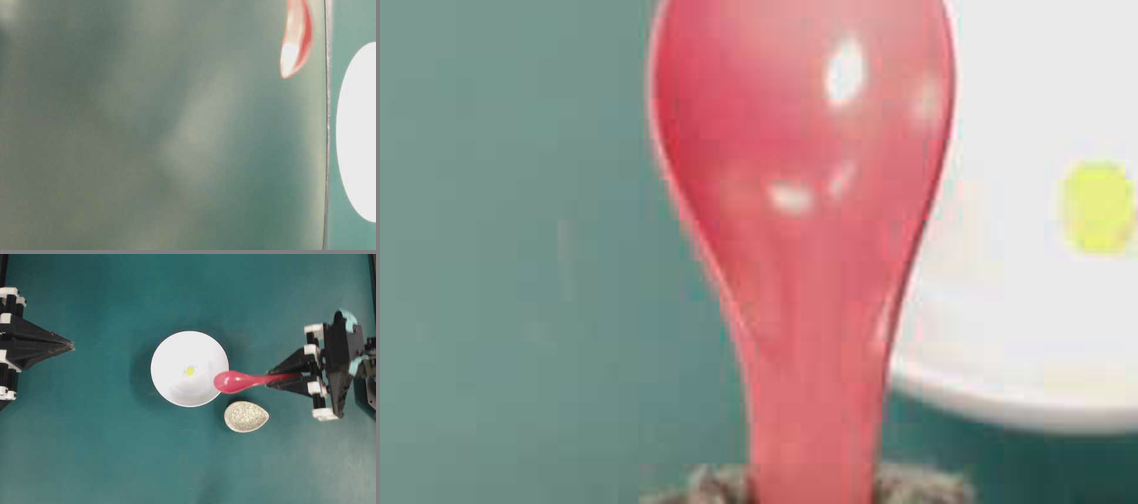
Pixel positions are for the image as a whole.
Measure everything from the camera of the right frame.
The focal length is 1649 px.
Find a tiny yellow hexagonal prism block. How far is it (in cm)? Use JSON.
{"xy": [1096, 205], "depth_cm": 33.6}
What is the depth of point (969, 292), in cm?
34.0
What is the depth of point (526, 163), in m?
0.386
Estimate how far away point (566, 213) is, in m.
0.378
